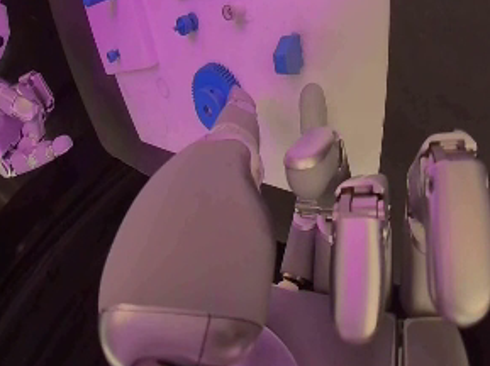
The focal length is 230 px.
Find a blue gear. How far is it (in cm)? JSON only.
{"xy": [211, 87], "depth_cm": 19.4}
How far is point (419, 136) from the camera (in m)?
0.14
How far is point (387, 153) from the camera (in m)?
0.15
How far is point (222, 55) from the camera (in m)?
0.19
